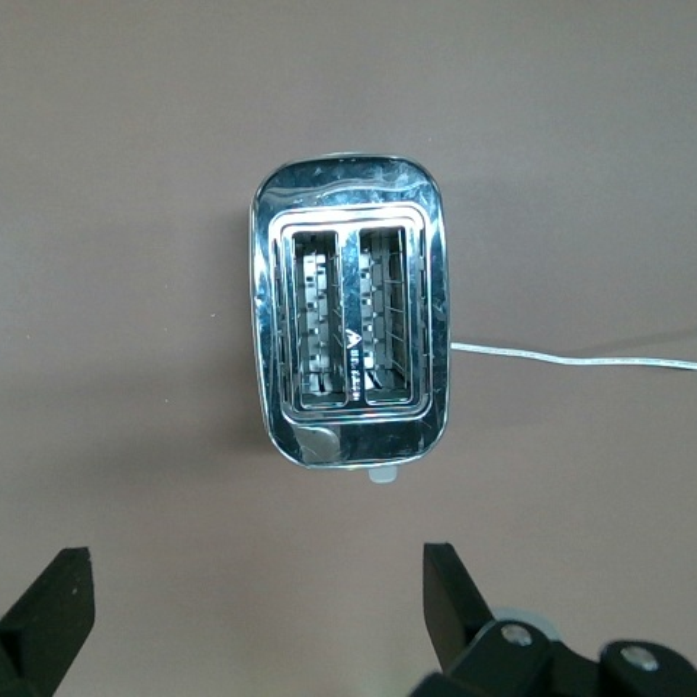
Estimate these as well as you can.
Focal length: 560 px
- What horizontal-and-vertical displacement aligns the gripper with the toaster at [352, 330] (centimetres)? Count right and up as positive.
= [+5.8, +4.3]
